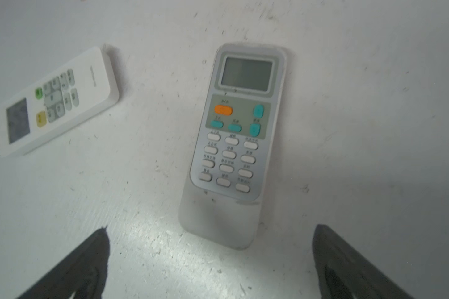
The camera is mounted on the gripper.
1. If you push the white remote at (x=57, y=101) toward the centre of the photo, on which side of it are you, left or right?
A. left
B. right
A.
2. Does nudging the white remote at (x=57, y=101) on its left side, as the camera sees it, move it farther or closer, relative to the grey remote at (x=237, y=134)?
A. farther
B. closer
B.
